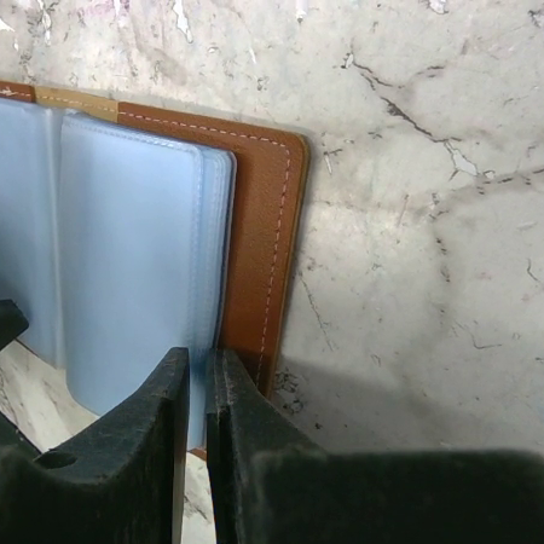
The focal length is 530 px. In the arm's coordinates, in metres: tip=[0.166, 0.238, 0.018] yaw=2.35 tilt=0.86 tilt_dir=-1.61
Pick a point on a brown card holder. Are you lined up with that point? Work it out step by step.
Brown card holder: pixel (272, 151)
Spot straight below the gripper: (221, 348)
Error right in the picture ≈ 0.020 m
Error up in the picture ≈ 0.057 m
Picture right, in the arm's axes = (cos(yaw), sin(yaw)) = (cos(2.35), sin(2.35)) = (-0.703, 0.711)
Picture up, in the arm's axes = (-sin(yaw), cos(yaw)) = (-0.711, -0.703)
Move = error right × picture right + error up × picture up = 0.020 × (-0.703, 0.711) + 0.057 × (-0.711, -0.703) = (-0.055, -0.026) m
New position = tip + move = (0.166, 0.238) + (-0.055, -0.026) = (0.111, 0.212) m
Distance to move = √((-0.055)² + (-0.026)²) = 0.061 m
Lined up (within 0.02 m)? 0.061 ≥ 0.02, so no
